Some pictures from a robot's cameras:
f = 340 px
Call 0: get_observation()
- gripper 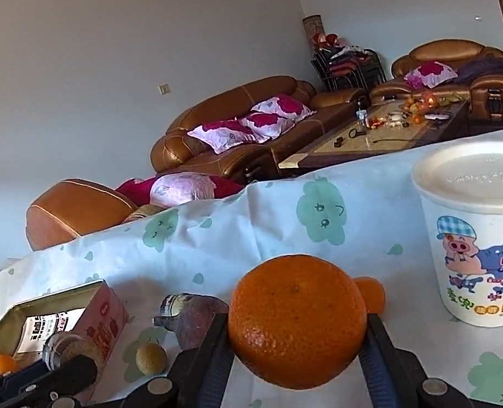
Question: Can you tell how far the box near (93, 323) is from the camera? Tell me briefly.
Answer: I'd say 28.3 centimeters.

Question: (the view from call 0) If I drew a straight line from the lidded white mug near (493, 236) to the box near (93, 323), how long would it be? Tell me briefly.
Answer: Roughly 32.5 centimeters.

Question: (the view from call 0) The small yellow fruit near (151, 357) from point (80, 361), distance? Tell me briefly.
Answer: They're about 7.8 centimeters apart.

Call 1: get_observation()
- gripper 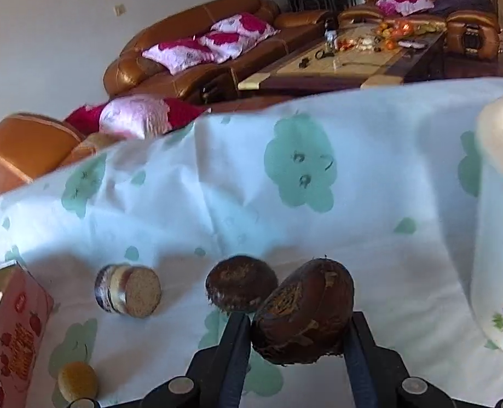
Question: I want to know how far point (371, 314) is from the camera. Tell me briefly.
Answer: Estimated at 15.8 centimeters.

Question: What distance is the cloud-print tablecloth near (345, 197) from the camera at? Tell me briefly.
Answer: I'd estimate 20.3 centimeters.

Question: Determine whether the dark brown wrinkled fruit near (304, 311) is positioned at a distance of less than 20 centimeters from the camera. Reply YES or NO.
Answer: YES.

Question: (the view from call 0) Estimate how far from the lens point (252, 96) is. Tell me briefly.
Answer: 323.1 centimeters or so.

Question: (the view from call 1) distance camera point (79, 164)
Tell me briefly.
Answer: 28.8 centimeters or so.

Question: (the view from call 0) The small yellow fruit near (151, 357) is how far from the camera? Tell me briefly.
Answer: Looks like 23.5 centimeters.

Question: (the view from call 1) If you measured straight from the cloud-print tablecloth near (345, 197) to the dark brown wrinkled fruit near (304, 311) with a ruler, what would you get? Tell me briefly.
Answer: Best guess: 11.5 centimeters.

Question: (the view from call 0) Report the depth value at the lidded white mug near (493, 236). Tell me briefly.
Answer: Roughly 13.3 centimeters.

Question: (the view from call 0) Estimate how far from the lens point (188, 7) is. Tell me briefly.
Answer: Approximately 300.2 centimeters.

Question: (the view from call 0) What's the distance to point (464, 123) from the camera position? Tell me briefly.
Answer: It's 180.5 centimeters away.

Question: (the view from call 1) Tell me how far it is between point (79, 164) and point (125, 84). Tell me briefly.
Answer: roughly 230.4 centimeters

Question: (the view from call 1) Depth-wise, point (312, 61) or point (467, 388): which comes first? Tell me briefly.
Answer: Point (467, 388) is closer to the camera.

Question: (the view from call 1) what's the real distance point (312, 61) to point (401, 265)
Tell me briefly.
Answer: approx 165.7 centimeters

